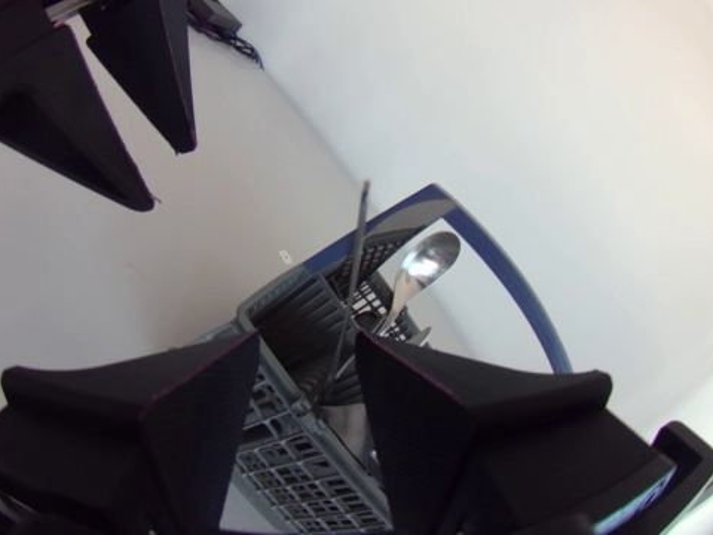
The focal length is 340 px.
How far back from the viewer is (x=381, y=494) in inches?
5.44

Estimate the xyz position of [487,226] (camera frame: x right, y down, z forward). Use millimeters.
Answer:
(277, -82, 667)

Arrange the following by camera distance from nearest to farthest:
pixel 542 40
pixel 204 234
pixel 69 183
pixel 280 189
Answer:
pixel 69 183 < pixel 204 234 < pixel 280 189 < pixel 542 40

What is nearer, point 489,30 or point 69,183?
point 69,183

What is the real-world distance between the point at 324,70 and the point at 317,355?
2.424ft

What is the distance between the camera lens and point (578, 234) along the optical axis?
1.941ft

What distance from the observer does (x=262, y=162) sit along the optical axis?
478 millimetres

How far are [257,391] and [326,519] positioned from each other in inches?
3.75

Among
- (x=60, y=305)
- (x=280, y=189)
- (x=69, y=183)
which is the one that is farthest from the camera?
(x=280, y=189)

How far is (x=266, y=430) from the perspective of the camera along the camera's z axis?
14.8cm

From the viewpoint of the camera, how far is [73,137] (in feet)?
0.212

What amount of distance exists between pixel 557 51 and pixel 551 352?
2.285ft

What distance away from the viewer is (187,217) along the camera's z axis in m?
0.303

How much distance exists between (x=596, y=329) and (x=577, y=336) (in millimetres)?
50

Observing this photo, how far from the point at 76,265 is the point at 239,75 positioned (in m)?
0.613

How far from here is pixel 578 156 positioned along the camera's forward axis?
22.00 inches

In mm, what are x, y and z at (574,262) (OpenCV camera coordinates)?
(462, -5, 606)

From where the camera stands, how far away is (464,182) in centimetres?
66.7

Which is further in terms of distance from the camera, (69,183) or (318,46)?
(318,46)

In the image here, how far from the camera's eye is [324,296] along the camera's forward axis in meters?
0.202

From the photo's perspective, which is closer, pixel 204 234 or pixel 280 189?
pixel 204 234

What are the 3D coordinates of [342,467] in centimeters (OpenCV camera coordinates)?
(-0.4, 9.2, 13.7)

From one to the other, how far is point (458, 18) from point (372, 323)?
70.7 centimetres
